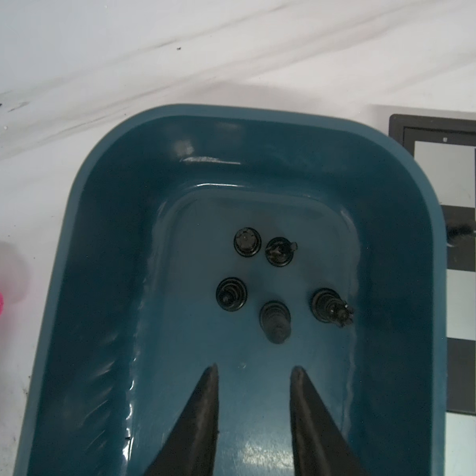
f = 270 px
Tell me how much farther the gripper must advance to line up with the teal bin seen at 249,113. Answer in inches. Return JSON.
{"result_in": 2.8}

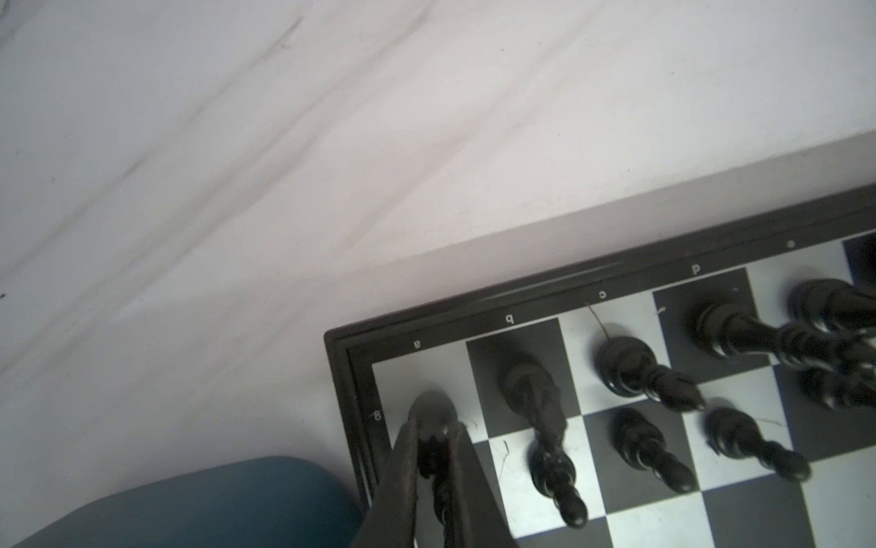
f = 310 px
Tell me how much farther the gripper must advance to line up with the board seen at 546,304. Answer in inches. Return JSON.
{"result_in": 1.4}

